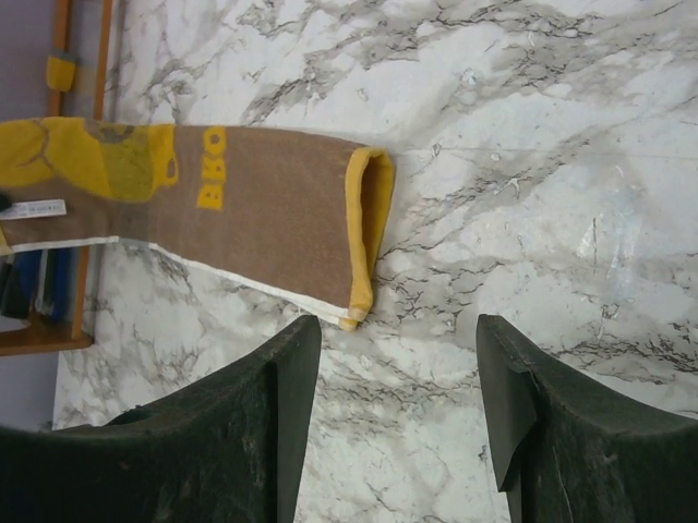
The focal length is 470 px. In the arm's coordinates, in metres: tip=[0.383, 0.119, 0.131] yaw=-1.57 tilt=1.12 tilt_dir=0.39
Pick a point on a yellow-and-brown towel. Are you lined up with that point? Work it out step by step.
Yellow-and-brown towel: pixel (255, 202)
Spot straight below the gripper: (546, 318)
Gap right in the picture ≈ -0.236 m
Gap up in the picture ≈ 0.093 m
Picture right, in the arm's axes = (cos(yaw), sin(yaw)) = (cos(-1.57), sin(-1.57)) = (0.001, -1.000)
Picture up, in the arm's axes = (-sin(yaw), cos(yaw)) = (1.000, 0.001)
Move = gap right · picture right + gap up · picture up = -0.236 · (0.001, -1.000) + 0.093 · (1.000, 0.001) = (0.093, 0.236) m
Goal = tip + move = (0.383, 0.119) + (0.093, 0.236) = (0.476, 0.355) m
Distance to move = √(0.093² + 0.236²) = 0.254 m
Lined up (within 0.02 m)? 0.254 ≥ 0.02, so no
